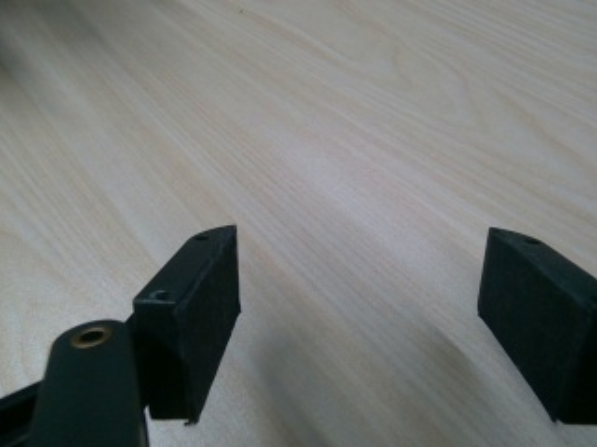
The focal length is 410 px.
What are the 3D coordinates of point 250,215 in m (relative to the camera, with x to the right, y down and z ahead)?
(-0.016, -0.003, 0.142)

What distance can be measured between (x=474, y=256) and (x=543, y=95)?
0.091 m

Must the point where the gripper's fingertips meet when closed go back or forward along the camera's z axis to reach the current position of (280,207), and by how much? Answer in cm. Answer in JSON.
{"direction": "forward", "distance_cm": 3.2}

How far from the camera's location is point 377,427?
0.333 feet

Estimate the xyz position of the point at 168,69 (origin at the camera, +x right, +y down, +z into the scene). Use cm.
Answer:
(-6.1, -7.3, 19.5)

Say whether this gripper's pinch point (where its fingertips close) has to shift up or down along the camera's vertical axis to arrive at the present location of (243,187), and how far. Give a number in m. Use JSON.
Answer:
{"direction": "up", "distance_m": 0.020}

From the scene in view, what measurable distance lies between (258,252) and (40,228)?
3.10 inches

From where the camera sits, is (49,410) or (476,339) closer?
(49,410)

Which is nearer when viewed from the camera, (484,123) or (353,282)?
(353,282)

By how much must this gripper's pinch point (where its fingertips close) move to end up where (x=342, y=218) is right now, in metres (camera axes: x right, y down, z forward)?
(0.000, -0.008, 0.027)

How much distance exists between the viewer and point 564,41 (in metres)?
0.188

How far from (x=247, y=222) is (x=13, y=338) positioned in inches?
3.01

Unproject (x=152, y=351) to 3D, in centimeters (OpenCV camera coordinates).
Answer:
(-2.3, 2.1, 6.6)

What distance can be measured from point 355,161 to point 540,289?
0.301 feet

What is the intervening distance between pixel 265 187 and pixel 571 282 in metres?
0.104

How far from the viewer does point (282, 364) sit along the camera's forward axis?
0.369ft

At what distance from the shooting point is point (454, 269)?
0.408 ft

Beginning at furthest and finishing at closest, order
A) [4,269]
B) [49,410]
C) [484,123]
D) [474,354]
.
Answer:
[484,123] → [4,269] → [474,354] → [49,410]

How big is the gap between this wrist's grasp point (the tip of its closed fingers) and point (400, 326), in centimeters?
2.8

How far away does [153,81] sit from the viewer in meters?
0.191

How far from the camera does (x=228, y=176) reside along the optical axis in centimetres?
15.4

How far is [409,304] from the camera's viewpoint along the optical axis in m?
0.119

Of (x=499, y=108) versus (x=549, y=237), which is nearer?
(x=549, y=237)

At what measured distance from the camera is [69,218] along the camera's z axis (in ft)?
0.484

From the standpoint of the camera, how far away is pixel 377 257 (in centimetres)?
12.9

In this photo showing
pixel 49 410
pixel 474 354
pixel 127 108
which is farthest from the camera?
pixel 127 108

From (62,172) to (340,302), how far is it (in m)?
0.119
